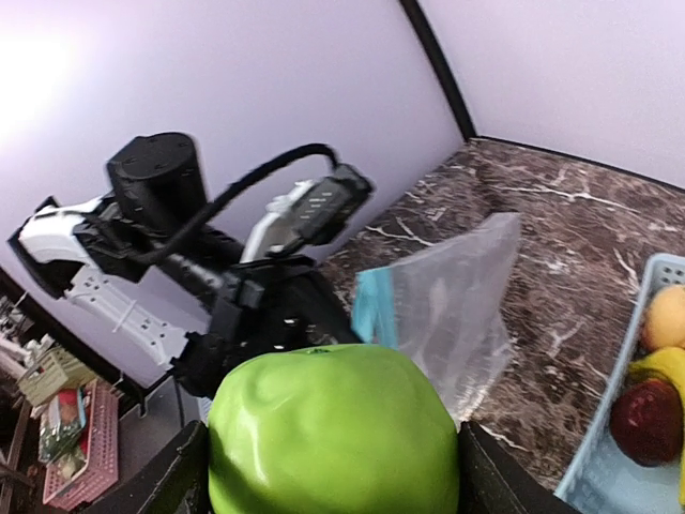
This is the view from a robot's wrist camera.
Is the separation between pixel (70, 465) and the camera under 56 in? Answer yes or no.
yes
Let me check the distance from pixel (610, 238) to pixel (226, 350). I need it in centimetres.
Best guess: 51.4 cm.
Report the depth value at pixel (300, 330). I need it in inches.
Its depth is about 9.6 in.
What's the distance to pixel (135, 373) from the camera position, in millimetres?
Somewhere near 723 mm.
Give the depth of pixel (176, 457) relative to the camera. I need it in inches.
Looks like 2.8 in.
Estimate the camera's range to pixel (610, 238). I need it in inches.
16.6 in from the camera.
